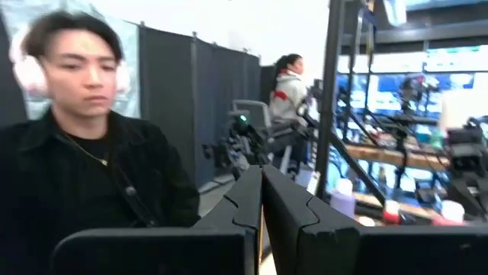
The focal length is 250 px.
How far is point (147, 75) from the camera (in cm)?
226.0
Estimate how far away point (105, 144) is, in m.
0.600
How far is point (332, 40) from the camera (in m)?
0.715
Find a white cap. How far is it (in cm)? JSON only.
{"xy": [453, 209], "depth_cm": 44.0}
